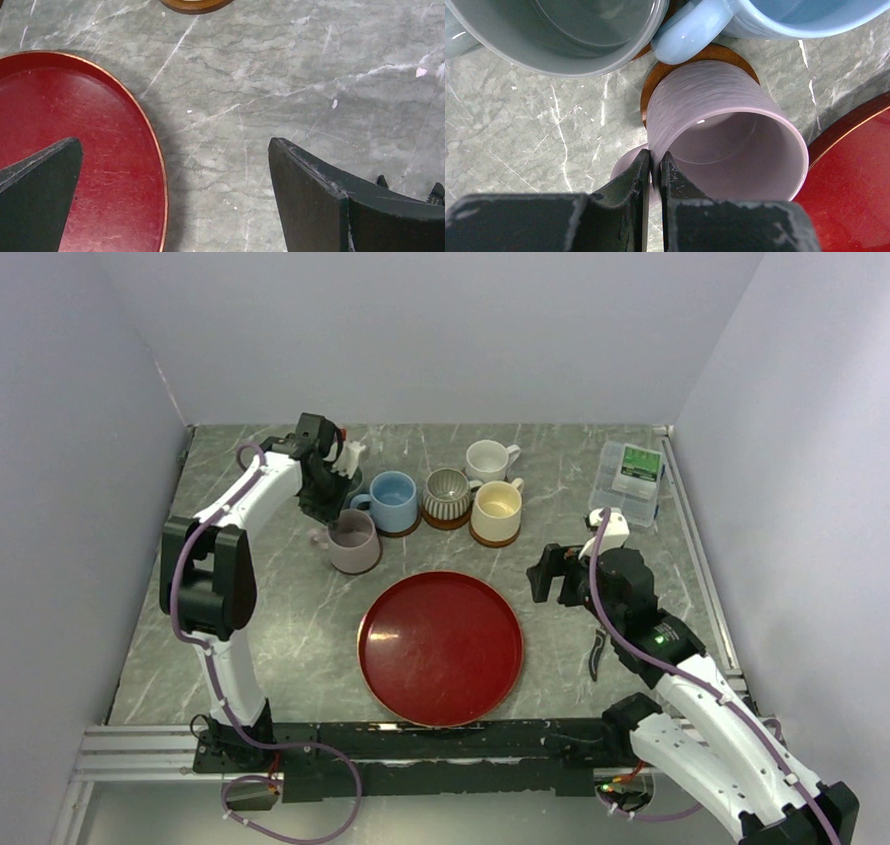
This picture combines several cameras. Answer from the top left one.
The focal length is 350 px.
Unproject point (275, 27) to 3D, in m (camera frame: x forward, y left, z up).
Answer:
(0.332, -0.050, 0.094)

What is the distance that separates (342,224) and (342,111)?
24.0cm

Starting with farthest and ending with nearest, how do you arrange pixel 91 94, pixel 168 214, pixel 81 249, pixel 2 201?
pixel 91 94 → pixel 81 249 → pixel 168 214 → pixel 2 201

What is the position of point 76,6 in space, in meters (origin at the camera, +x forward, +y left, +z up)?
(0.366, 0.163, 0.133)

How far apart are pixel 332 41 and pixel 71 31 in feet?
0.880

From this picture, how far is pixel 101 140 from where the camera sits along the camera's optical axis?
33.1 centimetres

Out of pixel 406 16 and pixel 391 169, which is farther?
pixel 406 16

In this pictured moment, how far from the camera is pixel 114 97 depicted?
33.5cm

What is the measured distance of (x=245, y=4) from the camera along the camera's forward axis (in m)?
0.340

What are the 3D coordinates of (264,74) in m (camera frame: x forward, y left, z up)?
(0.324, -0.038, 0.047)

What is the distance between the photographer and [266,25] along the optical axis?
0.333 metres

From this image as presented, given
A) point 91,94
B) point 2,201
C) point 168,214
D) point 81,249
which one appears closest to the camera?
point 2,201

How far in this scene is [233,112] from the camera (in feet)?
1.056

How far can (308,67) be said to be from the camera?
0.321m

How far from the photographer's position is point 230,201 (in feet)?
1.012

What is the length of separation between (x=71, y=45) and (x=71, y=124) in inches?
3.47

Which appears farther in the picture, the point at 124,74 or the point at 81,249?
the point at 124,74

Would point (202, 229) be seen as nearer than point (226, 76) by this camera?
Yes

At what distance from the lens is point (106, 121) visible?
33.3cm

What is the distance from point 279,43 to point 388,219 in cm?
27.9

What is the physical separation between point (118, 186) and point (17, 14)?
0.240 m

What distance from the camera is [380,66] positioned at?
0.313 metres

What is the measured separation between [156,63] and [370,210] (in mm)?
294
